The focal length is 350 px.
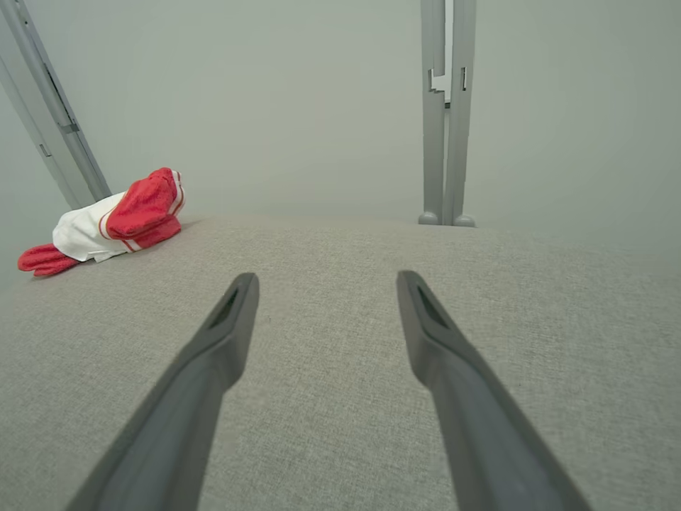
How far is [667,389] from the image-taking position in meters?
0.210

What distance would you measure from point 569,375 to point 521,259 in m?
0.137

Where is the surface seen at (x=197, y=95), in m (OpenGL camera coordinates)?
(-0.324, 0.364, -0.766)

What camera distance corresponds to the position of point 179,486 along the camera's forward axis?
5.7 cm

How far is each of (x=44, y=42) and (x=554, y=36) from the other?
1.151 m

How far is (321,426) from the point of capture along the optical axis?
0.214 meters

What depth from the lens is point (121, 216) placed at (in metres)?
0.427

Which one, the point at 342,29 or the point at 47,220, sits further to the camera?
the point at 47,220

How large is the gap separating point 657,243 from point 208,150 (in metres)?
0.915

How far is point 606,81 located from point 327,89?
440mm

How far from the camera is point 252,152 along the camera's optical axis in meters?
0.798

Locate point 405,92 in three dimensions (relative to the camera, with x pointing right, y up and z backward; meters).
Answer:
(0.115, 0.288, -0.625)

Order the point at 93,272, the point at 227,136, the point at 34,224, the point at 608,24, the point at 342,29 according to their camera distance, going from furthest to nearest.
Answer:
the point at 34,224
the point at 227,136
the point at 342,29
the point at 608,24
the point at 93,272

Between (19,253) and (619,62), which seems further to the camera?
(19,253)

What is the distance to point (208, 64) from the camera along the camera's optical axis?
71.6 centimetres

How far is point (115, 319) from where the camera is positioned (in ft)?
1.081

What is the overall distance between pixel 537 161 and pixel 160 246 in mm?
609

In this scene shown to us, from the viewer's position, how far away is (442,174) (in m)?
0.683

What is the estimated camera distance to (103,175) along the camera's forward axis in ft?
3.359

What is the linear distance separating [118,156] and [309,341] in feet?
3.243

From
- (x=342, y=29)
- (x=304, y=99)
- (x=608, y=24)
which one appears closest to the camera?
(x=608, y=24)

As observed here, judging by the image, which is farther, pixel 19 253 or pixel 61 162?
pixel 61 162

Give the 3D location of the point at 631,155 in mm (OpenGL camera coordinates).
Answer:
(447, 153, -554)
